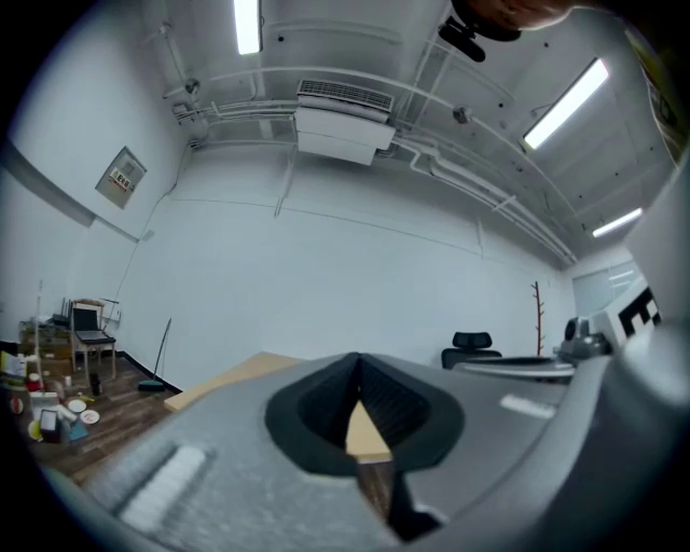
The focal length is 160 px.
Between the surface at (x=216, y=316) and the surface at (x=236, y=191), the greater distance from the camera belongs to the surface at (x=236, y=191).
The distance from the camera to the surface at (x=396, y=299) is 5.1 ft.
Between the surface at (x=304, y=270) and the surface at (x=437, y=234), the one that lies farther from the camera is the surface at (x=437, y=234).
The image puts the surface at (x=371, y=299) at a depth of 4.9 ft.
